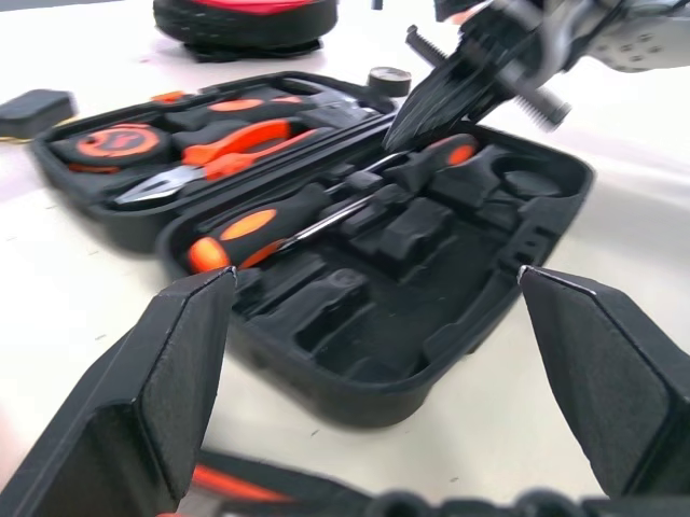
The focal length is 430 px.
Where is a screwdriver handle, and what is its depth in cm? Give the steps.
Position in the image: (257, 232)
Edge pixels: (249, 212), (272, 253)
Apparent size = sqrt((272 - 249)**2 + (253 - 212)**2) = 47 px
Real size ~ 2.3 cm
Distance from the camera = focal length * real size / apparent size = 430 * 2.3 / 47 = 21.0 cm
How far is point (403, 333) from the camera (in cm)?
17.3
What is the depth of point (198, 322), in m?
0.079
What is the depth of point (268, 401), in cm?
15.8
